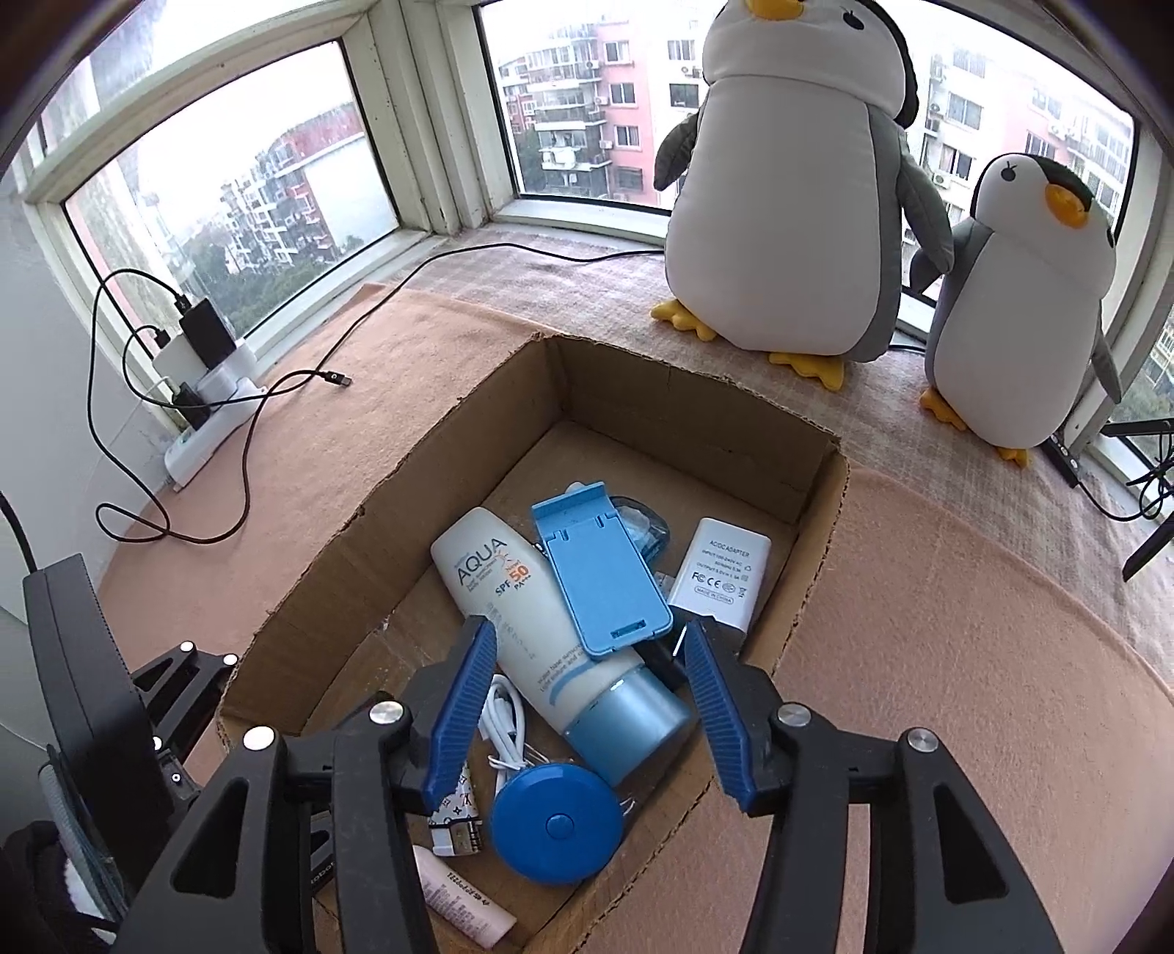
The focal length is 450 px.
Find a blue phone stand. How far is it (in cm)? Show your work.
Pixel: (602, 573)
Edges: (559, 585), (639, 553)
Size in the image = √((639 − 559)² + (585 − 553)²) = 86 px
True size ≈ 3.5 cm
Depth = focal length × true size ÷ size in the image = 450 × 3.5 ÷ 86 = 18.3 cm
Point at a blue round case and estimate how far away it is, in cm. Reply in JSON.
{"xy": [555, 823], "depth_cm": 13.4}
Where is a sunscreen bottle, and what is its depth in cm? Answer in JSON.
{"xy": [514, 610], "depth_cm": 17.9}
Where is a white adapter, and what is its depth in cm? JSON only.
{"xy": [723, 573], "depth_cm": 17.6}
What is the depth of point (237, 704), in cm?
14.1
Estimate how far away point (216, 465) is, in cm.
31.1
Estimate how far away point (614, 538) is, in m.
0.191
